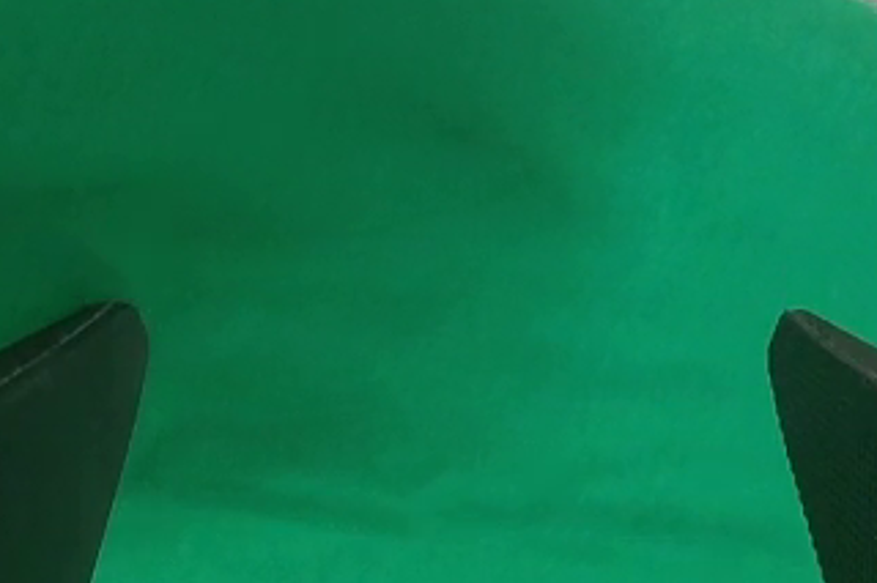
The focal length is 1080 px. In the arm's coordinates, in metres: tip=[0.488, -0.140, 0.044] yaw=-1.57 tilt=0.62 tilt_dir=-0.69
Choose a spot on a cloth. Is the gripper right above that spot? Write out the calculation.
Cloth: pixel (26, 4)
Spot straight below the gripper: (384, 253)
Gap right in the image ≈ -0.047 m
Gap up in the image ≈ 0.045 m
Image right, in the arm's axes = (cos(yaw), sin(yaw)) = (cos(-1.57), sin(-1.57)) = (0.001, -1.000)
Image up, in the arm's axes = (-sin(yaw), cos(yaw)) = (1.000, 0.001)
Move = gap right × image right + gap up × image up = -0.047 × (0.001, -1.000) + 0.045 × (1.000, 0.001) = (0.045, 0.047) m
Goal = tip + move = (0.488, -0.140) + (0.045, 0.047) = (0.533, -0.093) m
Distance to move = √(0.045² + 0.047²) = 0.065 m
Lined up (within 0.02 m)? 0.065 ≥ 0.02, so no
